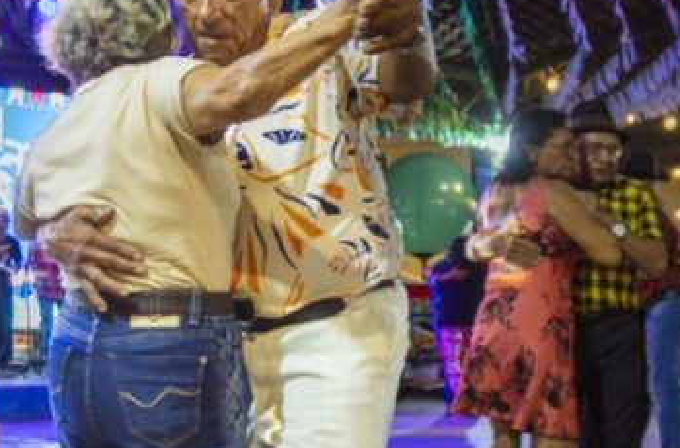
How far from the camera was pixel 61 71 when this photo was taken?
7.92ft

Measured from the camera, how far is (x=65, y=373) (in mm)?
2224

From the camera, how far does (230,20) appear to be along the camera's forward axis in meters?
2.60

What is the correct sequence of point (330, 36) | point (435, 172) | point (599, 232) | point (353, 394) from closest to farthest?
point (330, 36) < point (353, 394) < point (599, 232) < point (435, 172)

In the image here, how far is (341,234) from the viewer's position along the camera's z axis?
2.55 metres

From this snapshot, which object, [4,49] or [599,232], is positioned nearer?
[599,232]

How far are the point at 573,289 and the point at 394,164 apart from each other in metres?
11.1

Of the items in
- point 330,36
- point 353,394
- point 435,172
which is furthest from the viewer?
point 435,172

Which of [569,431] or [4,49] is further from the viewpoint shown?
[4,49]

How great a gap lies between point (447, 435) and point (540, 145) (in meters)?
6.20

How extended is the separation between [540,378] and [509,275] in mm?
349

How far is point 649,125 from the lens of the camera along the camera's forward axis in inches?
902

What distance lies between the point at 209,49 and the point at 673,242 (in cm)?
423

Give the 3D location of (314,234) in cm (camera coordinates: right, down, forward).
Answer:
(-5, 2, 254)

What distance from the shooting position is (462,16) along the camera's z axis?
1761 cm

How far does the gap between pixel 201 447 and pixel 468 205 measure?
13.4 metres

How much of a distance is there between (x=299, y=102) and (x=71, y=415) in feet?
2.54

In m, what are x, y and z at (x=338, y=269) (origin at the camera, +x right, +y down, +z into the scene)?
(0.00, 0.09, 2.52)

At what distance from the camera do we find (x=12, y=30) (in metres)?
16.7

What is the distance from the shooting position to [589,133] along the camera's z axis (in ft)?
16.5

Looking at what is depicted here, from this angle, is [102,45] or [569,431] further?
[569,431]

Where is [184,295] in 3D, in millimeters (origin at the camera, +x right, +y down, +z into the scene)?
(-252, 114, 2160)

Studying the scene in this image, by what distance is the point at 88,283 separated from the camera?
214 cm
